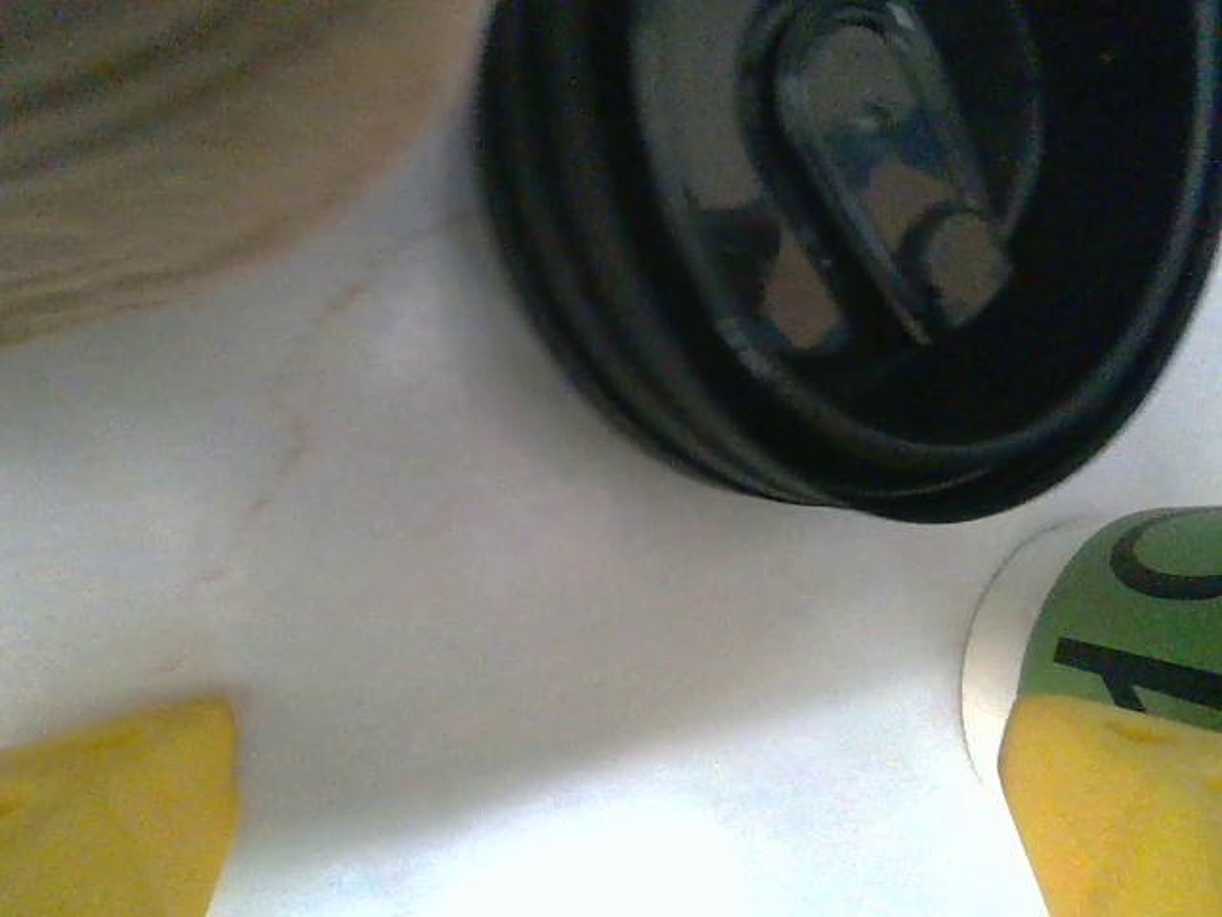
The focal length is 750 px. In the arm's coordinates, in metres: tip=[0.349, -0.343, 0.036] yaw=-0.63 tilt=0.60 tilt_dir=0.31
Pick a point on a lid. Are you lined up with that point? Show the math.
Lid: at (862, 249)
Going straight down, the gripper lands at: (586, 705)
Offset right in the image: about 0.023 m
Offset up in the image: about 0.059 m
Image right, in the arm's axes = (cos(yaw), sin(yaw)) = (cos(-0.63), sin(-0.63)) = (0.808, -0.589)
Image up, in the arm's axes = (-sin(yaw), cos(yaw)) = (0.589, 0.808)
Move = offset right * image right + offset up * image up = 0.023 * (0.808, -0.589) + 0.059 * (0.589, 0.808) = (0.053, 0.034) m
Target = tip + move = (0.349, -0.343) + (0.053, 0.034) = (0.402, -0.309) m
Length of the move = sqrt(0.053^2 + 0.034^2) = 0.063 m
Lined up (within 0.02 m)? 0.063 >= 0.02, so no
